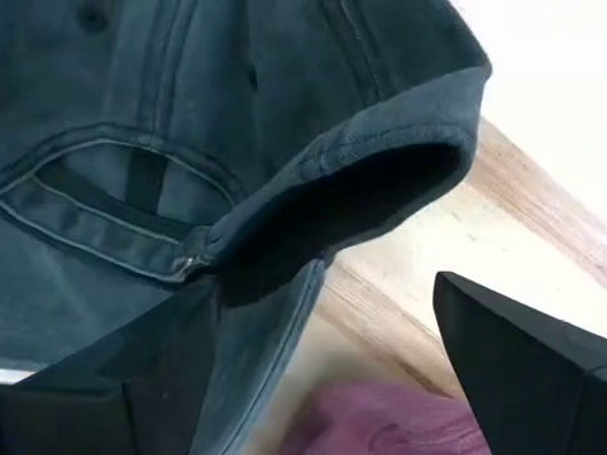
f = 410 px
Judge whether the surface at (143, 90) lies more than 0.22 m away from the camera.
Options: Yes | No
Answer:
No
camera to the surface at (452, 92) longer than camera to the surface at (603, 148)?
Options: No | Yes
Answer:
No
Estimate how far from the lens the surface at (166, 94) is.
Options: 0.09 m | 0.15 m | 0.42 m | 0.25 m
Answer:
0.15 m
